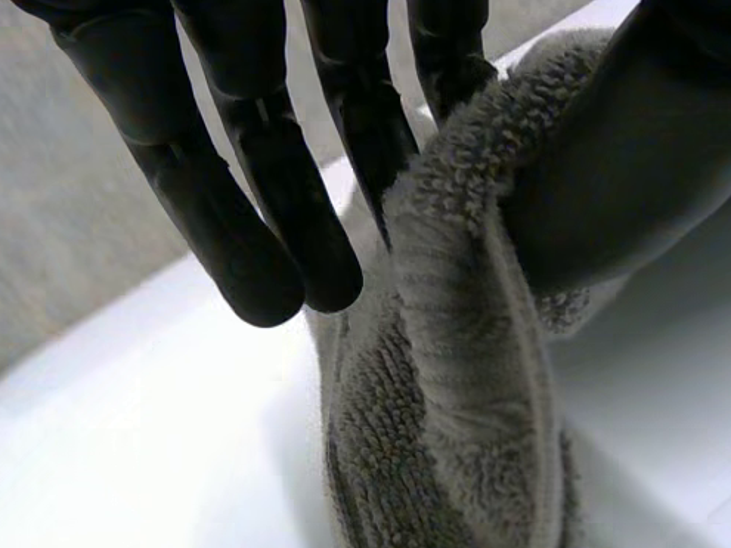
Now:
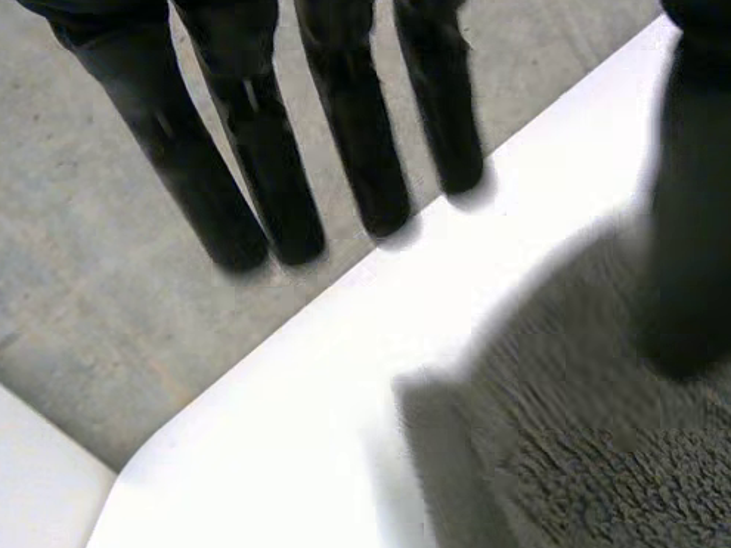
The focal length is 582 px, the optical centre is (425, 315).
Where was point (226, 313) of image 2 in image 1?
[102, 260]
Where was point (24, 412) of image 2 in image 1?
out of view
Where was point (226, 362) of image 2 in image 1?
[98, 303]
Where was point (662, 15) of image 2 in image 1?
[503, 58]
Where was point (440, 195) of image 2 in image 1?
hidden
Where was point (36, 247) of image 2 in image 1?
out of view
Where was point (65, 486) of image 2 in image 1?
out of view
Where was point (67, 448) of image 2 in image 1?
out of view
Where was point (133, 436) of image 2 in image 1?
[0, 362]
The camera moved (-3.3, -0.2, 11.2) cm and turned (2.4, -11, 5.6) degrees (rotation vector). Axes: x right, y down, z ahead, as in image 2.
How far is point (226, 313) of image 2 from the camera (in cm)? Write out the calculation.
Same point in image 1: (102, 260)
Lens distortion: small
Corrected for the turn = (102, 260) rotated by (-2.4, 11, -5.6) degrees = (234, 312)
Parallax in x = 234 - 226 = 8 px, too small to triangulate
Depth by eye ≈ 51.0 cm
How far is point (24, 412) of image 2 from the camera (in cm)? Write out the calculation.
Same point in image 1: out of view, so can't triangulate
Depth by eye ≈ 46.2 cm
